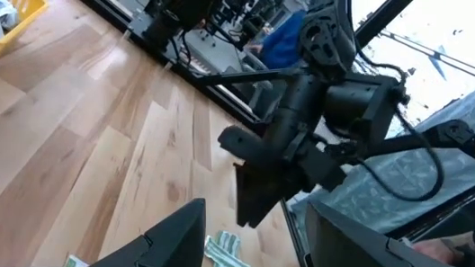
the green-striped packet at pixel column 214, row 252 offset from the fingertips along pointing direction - 20.2 cm.
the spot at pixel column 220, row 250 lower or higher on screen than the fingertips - Lower.
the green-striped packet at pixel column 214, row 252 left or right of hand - Left.
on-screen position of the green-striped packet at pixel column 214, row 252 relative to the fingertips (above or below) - Below.
